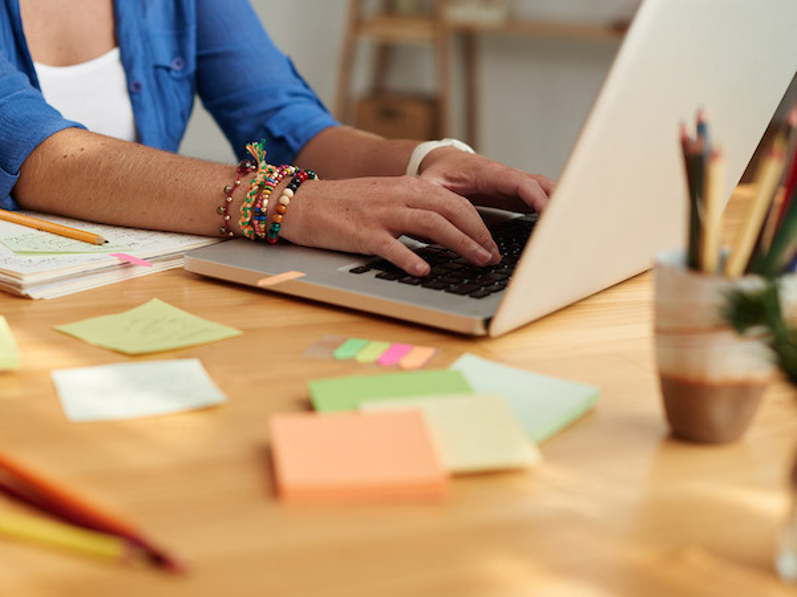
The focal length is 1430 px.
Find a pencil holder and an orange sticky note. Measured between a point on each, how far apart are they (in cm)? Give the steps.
Pencil holder: pixel (706, 353), depth ≈ 68.7 cm
Orange sticky note: pixel (355, 457), depth ≈ 67.4 cm
Difference in the image plane ≈ 17.4 cm
Depth difference = 68.7 - 67.4 = 1.3 cm
Distance = sqrt(difference in the image plane^2 + depth difference^2) = sqrt(17.4^2 + 1.3^2) = 17.4 cm
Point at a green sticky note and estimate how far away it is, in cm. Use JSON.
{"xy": [148, 329], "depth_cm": 87.4}
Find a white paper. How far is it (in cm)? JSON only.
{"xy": [136, 389], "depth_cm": 77.8}
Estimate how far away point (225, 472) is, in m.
0.69
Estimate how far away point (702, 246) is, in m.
0.68
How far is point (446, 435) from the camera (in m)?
0.70
